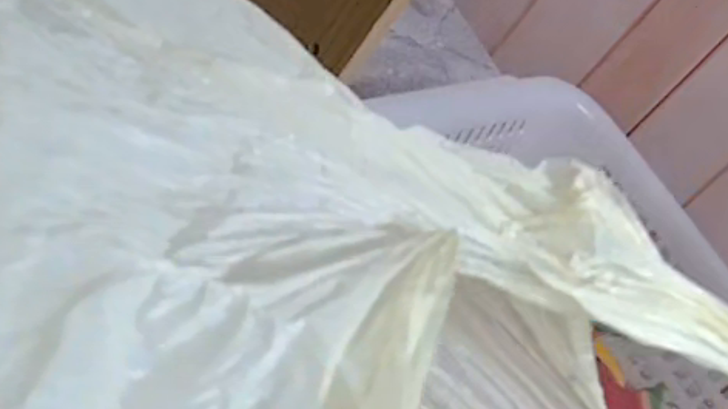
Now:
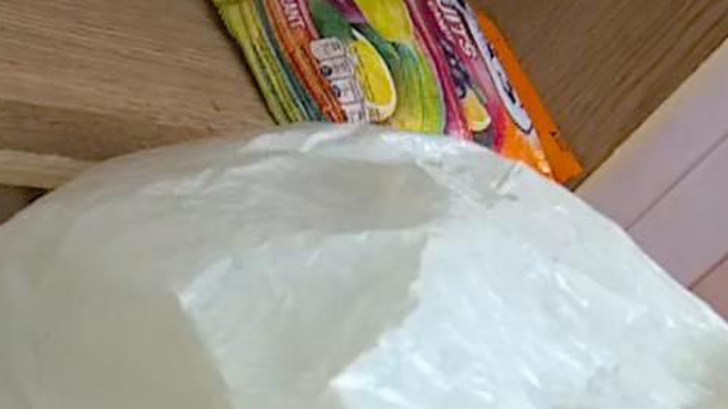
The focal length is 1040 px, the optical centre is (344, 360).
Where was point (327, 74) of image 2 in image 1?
out of view
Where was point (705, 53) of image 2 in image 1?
out of view
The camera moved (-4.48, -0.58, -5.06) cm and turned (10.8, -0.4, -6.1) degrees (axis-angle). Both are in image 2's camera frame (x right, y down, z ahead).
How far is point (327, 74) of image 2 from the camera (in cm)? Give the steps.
In image 1: out of view, so can't triangulate
Depth: about 35.2 cm
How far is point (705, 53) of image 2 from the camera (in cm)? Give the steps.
In image 1: out of view, so can't triangulate
Depth: about 41.4 cm
